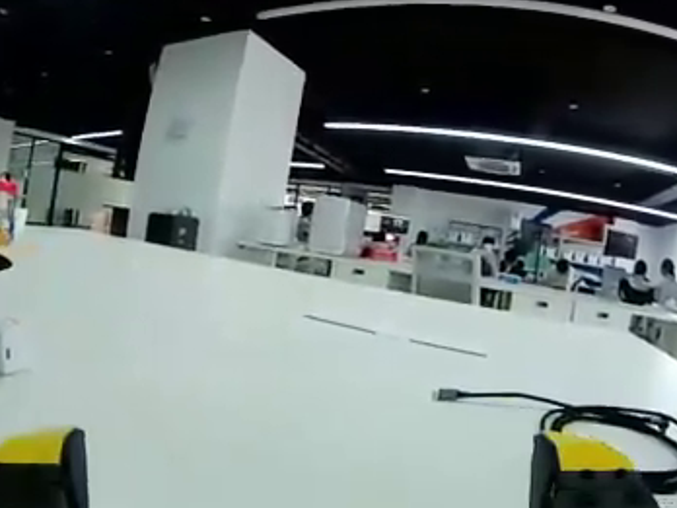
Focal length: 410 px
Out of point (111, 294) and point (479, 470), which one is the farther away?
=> Point (111, 294)
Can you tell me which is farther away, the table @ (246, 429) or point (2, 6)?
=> Point (2, 6)
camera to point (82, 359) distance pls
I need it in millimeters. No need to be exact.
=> 303 mm
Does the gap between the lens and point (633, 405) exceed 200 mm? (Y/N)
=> Y
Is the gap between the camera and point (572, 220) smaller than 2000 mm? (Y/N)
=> N
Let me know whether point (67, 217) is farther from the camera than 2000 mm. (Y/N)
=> Y
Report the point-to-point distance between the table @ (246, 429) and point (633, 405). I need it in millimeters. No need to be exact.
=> 438 mm
